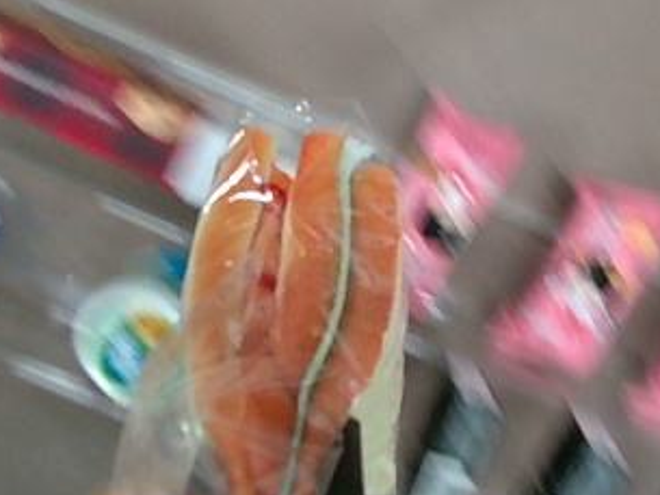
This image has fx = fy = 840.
Input: Quick one: depth of the spot at pixel (x=457, y=169)? I need it in millimeters. Number only.
Output: 480
Input: Estimate, in the real 3D scene, the distance from the sandwich at (x=293, y=390) to the spot at pixel (x=135, y=416). I need it in millimeters. Number only.
Output: 32
Input: dist the spot at pixel (x=550, y=176) to the spot at pixel (x=462, y=102)? I need it in millimeters. Number only.
Output: 77
